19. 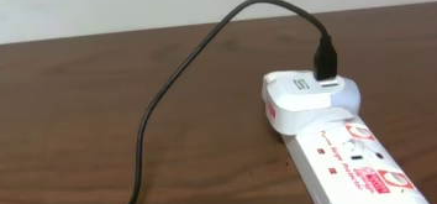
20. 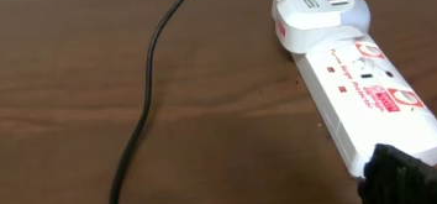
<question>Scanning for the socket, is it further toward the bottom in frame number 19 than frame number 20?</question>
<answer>yes</answer>
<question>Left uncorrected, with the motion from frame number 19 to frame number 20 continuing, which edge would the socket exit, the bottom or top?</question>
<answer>top</answer>
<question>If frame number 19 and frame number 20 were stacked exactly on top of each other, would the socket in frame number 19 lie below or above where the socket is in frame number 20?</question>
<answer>below</answer>
